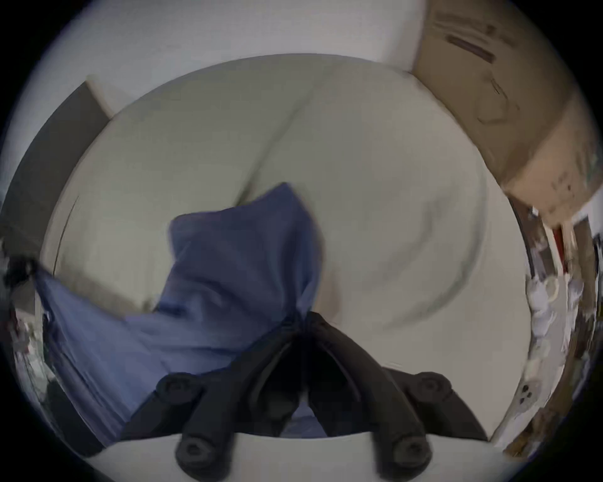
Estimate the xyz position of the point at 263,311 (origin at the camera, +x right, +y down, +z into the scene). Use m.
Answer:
(-0.026, 0.048, 0.114)

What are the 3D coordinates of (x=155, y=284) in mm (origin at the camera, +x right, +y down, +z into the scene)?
(-123, 37, 115)

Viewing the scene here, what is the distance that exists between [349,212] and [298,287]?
0.070 m

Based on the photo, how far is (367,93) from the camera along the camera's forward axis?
22.9 cm

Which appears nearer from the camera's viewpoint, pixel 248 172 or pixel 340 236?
pixel 340 236

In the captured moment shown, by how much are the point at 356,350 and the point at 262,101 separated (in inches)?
11.97

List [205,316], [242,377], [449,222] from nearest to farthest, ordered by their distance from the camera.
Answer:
[242,377]
[205,316]
[449,222]

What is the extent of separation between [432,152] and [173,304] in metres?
0.323

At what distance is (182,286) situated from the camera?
11.2cm

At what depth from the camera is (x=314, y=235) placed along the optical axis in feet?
0.420

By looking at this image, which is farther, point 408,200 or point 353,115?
point 353,115

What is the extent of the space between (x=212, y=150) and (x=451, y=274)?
26.9 centimetres

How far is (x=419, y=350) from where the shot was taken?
0.321ft

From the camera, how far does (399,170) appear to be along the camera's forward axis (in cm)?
15.6

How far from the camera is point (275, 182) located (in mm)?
148

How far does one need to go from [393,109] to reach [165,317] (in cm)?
38.8

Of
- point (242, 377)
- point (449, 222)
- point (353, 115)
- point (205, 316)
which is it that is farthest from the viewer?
point (353, 115)

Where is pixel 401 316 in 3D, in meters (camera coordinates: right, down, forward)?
(0.072, 0.054, 0.108)

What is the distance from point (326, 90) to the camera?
22.4cm

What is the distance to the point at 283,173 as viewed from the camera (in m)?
0.151

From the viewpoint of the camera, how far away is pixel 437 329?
4.04 inches

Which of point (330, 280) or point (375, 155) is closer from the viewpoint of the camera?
point (330, 280)

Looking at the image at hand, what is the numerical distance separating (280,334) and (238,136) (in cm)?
20.1
